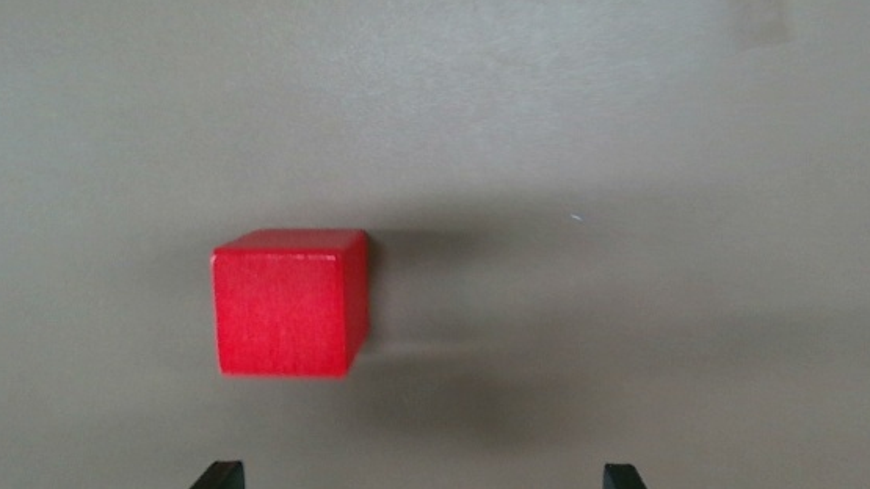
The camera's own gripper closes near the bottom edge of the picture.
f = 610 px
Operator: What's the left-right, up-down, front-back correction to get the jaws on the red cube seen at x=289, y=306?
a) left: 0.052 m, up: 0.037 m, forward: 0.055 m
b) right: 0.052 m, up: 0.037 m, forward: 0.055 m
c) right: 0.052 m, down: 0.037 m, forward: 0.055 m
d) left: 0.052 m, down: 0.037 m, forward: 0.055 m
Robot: a
